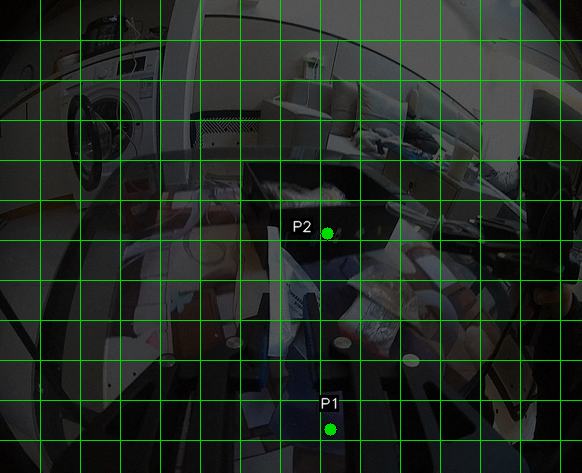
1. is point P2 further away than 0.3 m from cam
no
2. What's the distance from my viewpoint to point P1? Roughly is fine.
0.12 m
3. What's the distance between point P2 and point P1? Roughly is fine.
0.18 m
